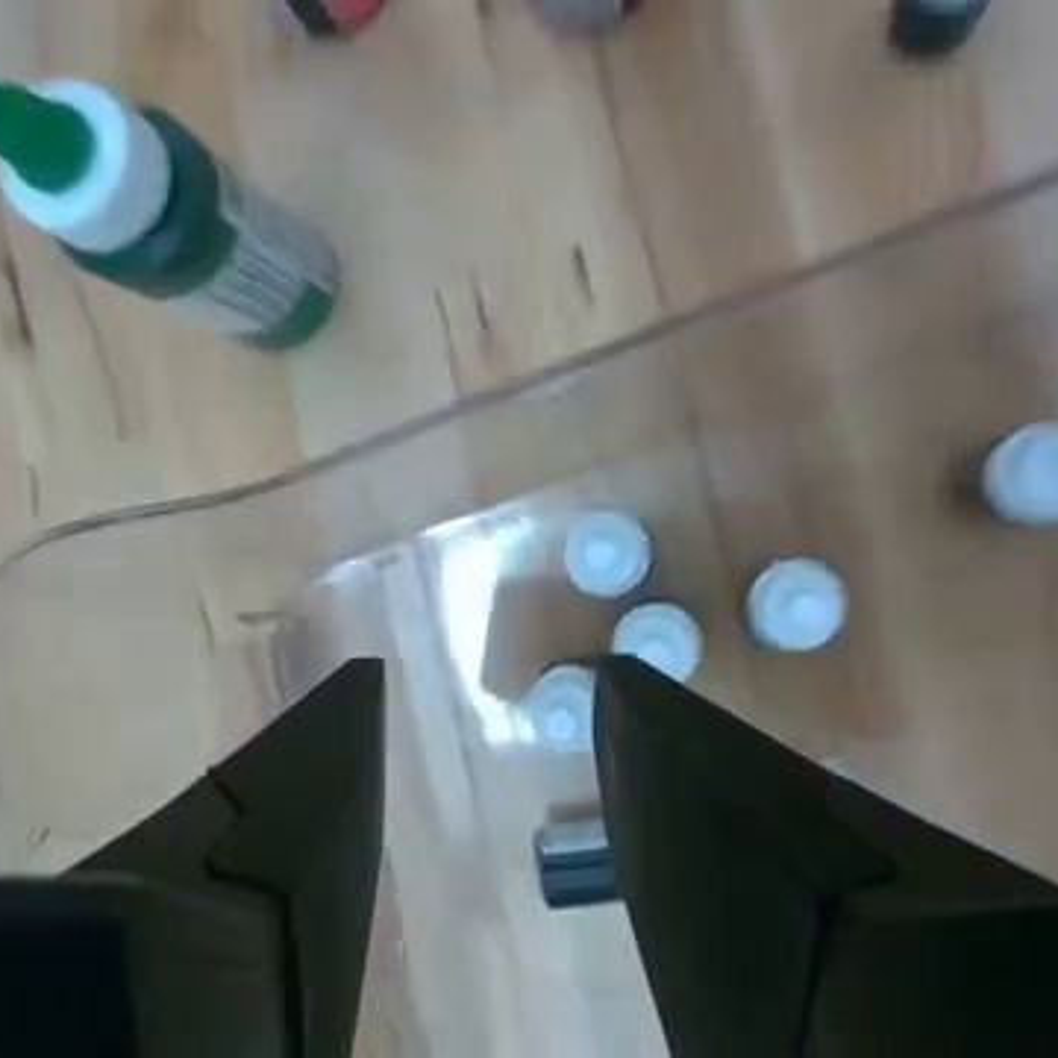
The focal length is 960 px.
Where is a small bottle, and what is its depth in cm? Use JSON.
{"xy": [113, 177], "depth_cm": 16.6}
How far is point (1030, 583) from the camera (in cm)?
20.9
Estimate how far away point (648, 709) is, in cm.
8.9
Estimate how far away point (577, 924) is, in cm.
23.5
